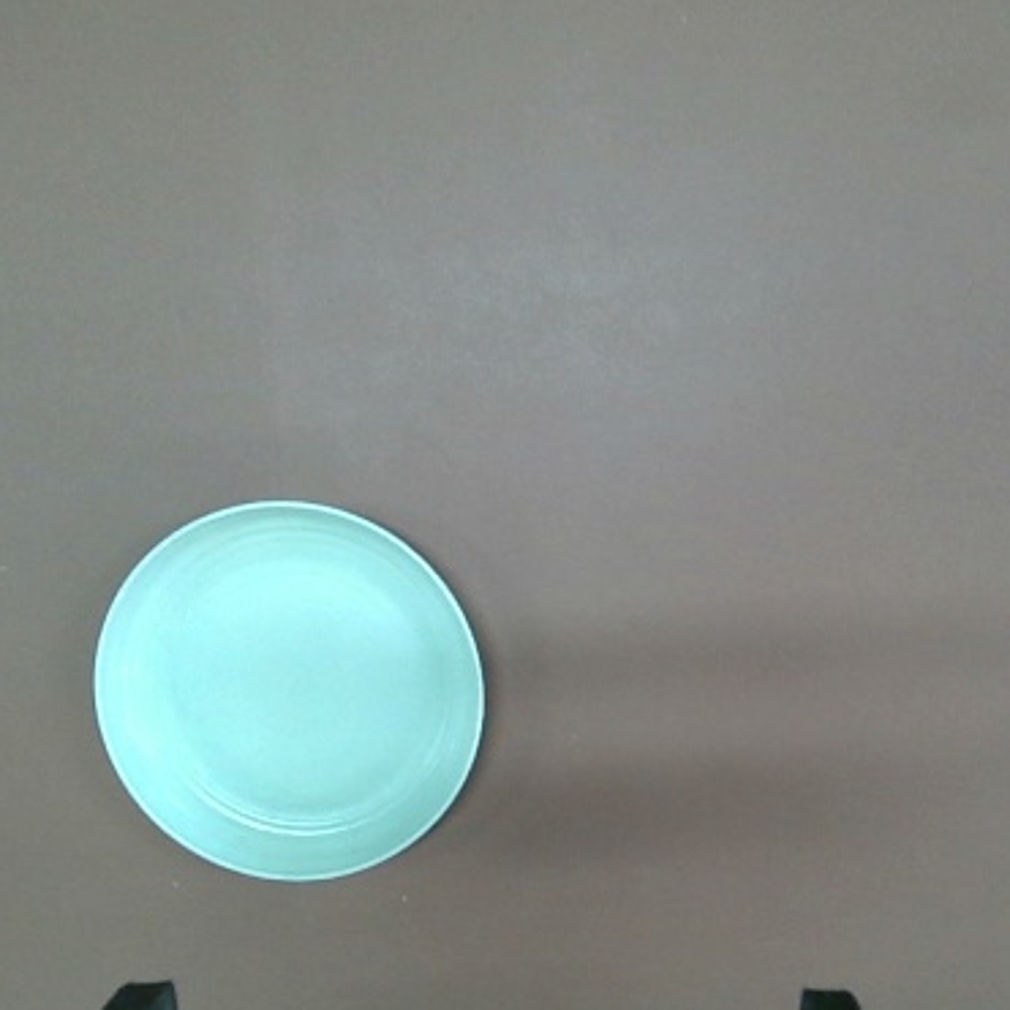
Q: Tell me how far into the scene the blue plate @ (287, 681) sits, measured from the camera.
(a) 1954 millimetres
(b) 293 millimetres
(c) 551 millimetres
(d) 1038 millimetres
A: c
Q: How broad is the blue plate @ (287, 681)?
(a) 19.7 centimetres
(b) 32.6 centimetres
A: a
